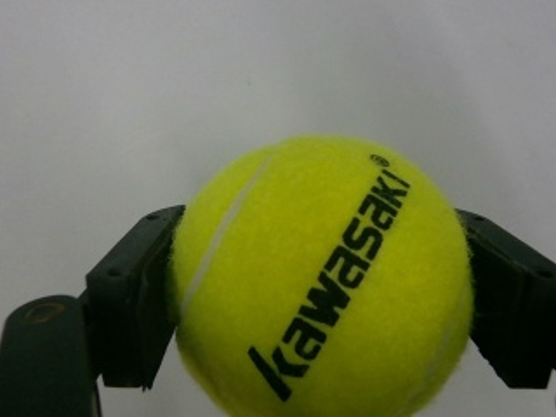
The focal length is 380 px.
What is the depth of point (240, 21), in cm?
14.4
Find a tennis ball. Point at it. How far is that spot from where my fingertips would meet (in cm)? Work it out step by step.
Where the fingertips would meet: at (309, 230), depth ≈ 11.2 cm
Tennis ball: at (322, 285), depth ≈ 6.3 cm
Forward = object depth - fingertip depth = 6.3 - 11.2 = -4.9 cm
Right of the fingertips ≈ -0.2 cm
Down from the fingertips ≈ 0.6 cm
Distance = √(forward² + right² + down²) = √((-4.9)² + (-0.2)² + 0.6²) = 4.9 cm
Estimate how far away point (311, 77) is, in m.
0.14
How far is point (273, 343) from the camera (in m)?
0.06
